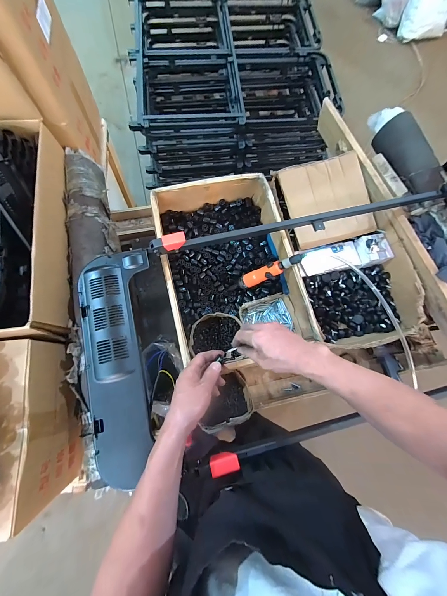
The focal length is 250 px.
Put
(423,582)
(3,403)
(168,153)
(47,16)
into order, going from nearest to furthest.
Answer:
(423,582) → (3,403) → (47,16) → (168,153)

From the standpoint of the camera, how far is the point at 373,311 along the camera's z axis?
827mm

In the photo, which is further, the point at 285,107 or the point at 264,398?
the point at 285,107

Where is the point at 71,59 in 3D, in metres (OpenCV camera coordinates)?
(-0.457, -0.715, 0.690)

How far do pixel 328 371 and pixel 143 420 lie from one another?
14.46 inches

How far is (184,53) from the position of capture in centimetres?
129.8

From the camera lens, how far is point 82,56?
5.802ft

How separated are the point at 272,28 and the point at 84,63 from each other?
55.42 inches

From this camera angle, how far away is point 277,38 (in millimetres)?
1668

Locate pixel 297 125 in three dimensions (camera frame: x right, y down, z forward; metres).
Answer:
(0.426, -1.021, 1.454)

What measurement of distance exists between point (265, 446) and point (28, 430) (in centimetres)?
46.5

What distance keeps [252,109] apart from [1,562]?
2.989 meters

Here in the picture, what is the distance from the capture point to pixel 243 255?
81.2 centimetres

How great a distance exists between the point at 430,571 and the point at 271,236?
697 mm

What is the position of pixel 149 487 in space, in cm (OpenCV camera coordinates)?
(-11.2, 28.0, 38.6)

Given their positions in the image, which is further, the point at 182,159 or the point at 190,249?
the point at 182,159

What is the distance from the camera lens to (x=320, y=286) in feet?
2.710

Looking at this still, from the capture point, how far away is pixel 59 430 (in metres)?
0.577

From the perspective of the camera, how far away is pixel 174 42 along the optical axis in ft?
5.289

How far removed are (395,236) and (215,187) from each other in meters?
0.566

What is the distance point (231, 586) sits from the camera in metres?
0.295

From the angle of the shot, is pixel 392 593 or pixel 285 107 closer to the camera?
pixel 392 593

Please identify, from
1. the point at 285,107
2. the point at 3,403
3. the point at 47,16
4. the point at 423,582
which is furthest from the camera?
the point at 285,107
